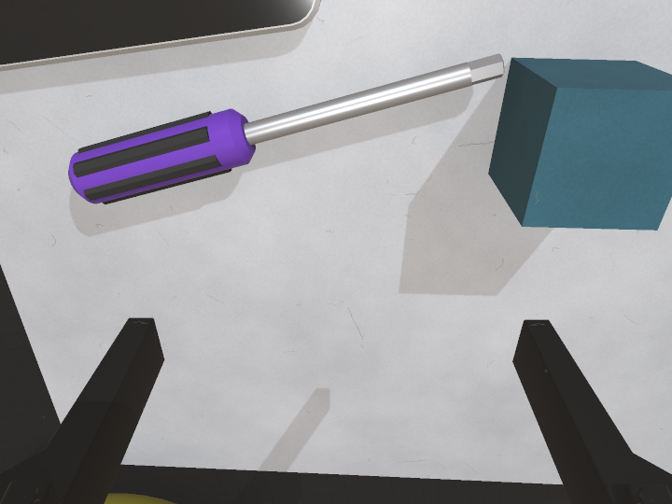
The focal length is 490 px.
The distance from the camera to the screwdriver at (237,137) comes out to 15.4 centimetres.
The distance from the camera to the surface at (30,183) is 18.2 centimetres.
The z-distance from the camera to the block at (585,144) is 13.0 centimetres.
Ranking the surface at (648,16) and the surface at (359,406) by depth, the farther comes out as the surface at (359,406).
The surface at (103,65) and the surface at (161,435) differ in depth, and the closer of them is the surface at (103,65).
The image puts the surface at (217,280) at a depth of 20.5 centimetres.
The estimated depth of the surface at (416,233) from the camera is 19.1 centimetres.
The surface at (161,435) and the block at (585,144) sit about 24.1 centimetres from each other.
